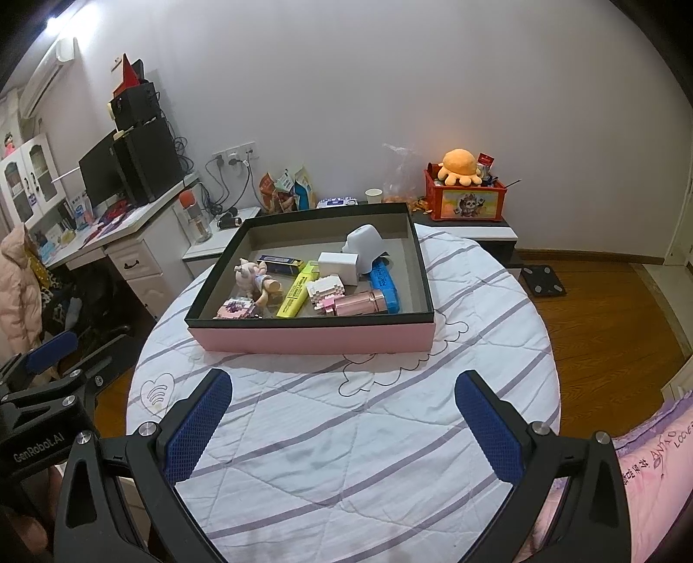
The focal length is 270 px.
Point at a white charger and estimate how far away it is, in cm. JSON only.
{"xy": [340, 265], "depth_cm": 33.5}
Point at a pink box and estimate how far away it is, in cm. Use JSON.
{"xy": [312, 339], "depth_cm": 27.4}
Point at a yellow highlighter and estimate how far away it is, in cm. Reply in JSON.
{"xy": [299, 289], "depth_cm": 34.8}
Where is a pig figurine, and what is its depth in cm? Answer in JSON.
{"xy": [253, 276], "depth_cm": 34.6}
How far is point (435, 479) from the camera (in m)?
0.177
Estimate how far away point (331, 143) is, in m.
1.057
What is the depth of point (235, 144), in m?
1.070
